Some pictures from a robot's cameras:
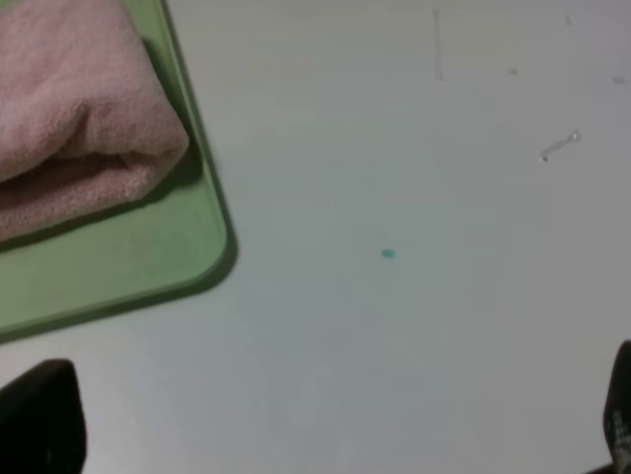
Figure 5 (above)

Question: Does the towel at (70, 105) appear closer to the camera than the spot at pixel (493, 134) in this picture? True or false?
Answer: true

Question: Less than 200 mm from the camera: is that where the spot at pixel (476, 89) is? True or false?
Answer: false

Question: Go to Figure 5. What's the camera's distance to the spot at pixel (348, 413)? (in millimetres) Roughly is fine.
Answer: approx. 365 mm

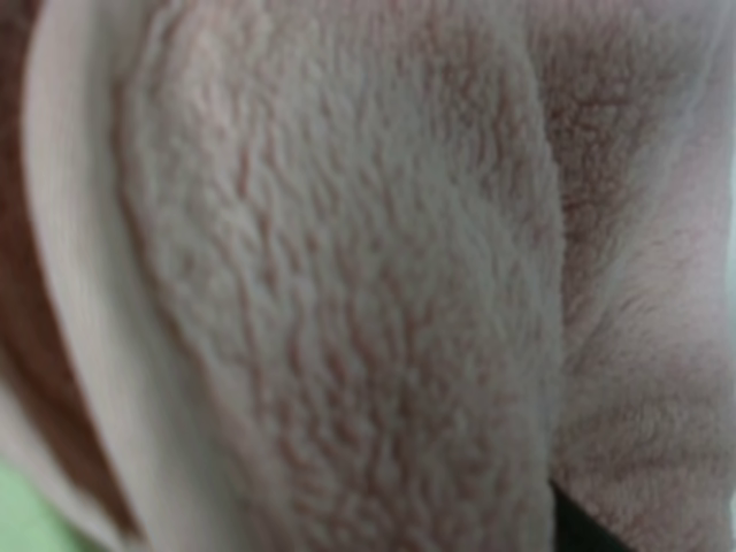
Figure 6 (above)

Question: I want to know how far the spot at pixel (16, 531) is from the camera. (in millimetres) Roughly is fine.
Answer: approx. 187 mm

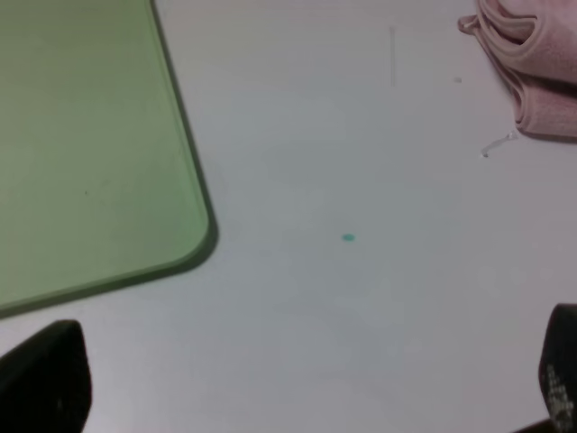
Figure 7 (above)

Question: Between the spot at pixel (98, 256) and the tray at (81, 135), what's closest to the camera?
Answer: the spot at pixel (98, 256)

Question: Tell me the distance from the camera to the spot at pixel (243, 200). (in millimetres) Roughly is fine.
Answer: approx. 440 mm

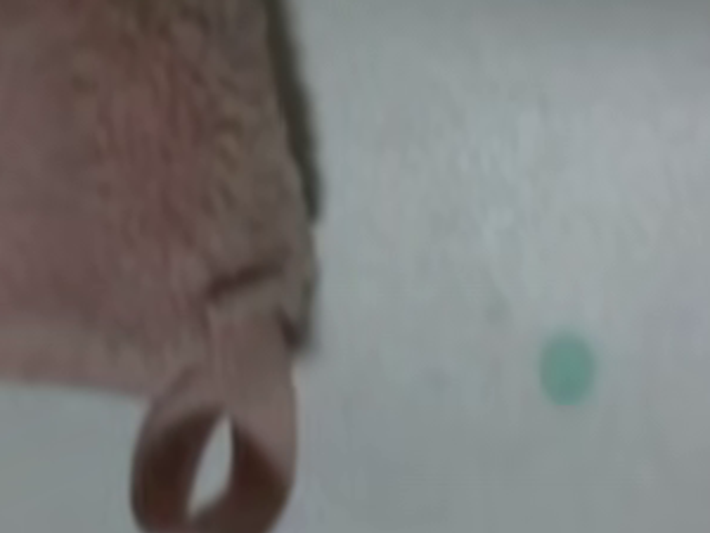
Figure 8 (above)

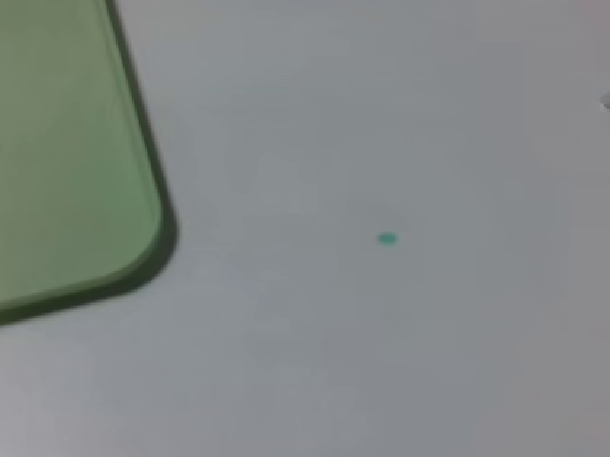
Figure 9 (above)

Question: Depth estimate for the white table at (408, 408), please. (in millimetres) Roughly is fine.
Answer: approx. 381 mm

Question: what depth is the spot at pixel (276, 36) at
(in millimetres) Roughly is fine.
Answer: approx. 489 mm

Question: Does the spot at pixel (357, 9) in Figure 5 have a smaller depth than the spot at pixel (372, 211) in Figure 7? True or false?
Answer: false

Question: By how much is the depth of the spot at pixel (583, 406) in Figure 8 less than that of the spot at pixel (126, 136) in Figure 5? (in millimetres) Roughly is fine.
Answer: 243 mm

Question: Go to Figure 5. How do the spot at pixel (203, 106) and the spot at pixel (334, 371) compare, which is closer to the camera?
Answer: the spot at pixel (334, 371)

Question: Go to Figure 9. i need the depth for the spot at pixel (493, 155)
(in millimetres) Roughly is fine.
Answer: approx. 450 mm

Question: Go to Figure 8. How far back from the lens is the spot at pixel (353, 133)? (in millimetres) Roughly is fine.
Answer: approx. 144 mm

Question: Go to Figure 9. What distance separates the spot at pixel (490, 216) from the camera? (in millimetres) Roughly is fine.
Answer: approx. 431 mm

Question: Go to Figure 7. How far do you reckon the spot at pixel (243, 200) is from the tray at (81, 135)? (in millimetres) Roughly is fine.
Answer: approx. 154 mm

